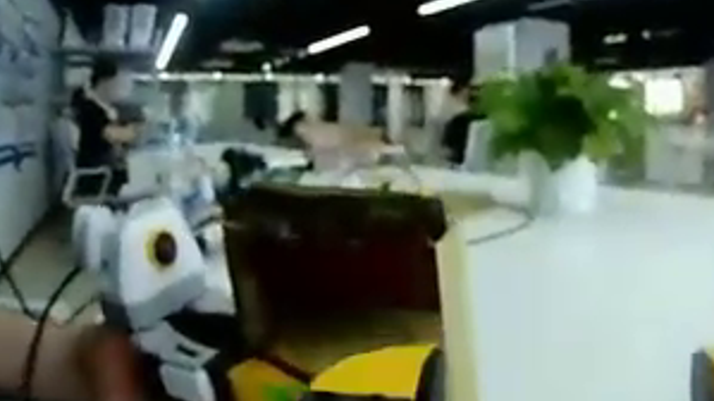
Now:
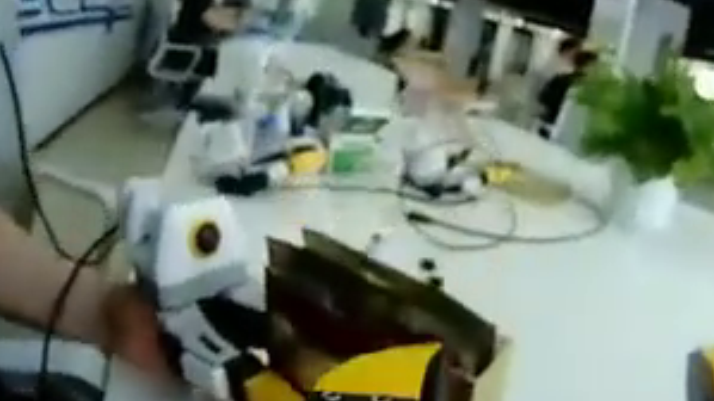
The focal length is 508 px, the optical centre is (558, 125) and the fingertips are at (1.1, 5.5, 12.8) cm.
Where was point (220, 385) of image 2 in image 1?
[203, 388]
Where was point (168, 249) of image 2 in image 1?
[129, 265]
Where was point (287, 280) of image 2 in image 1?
[245, 228]
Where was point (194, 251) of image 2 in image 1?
[154, 264]
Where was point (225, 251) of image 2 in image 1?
[183, 262]
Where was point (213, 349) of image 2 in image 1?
[190, 355]
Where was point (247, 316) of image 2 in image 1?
[216, 321]
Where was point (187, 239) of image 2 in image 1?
[146, 252]
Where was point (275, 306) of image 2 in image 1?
[241, 272]
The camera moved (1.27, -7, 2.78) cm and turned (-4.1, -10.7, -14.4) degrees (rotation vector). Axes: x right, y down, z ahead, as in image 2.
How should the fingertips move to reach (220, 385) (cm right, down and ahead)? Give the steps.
In image 1: (203, 388)
Lens distortion: too large to triangulate
Estimated depth: about 20.8 cm
Right of the camera: about -18.9 cm
Down from the camera: about 14.5 cm
Offset = (right, down, depth) - fingertips = (-18.9, 14.5, 20.8) - (1.1, 5.5, 12.8) = (-20.0, 9.0, 8.0) cm
Between the fingers? no
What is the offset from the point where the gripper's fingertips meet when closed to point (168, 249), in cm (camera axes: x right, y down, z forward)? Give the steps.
In image 1: (129, 265)
Lens distortion: too large to triangulate
Estimated depth: about 23.0 cm
Right of the camera: about -23.4 cm
Down from the camera: about 7.4 cm
Offset = (right, down, depth) - fingertips = (-23.4, 7.4, 23.0) - (1.1, 5.5, 12.8) = (-24.5, 1.9, 10.2) cm
Between the fingers? no
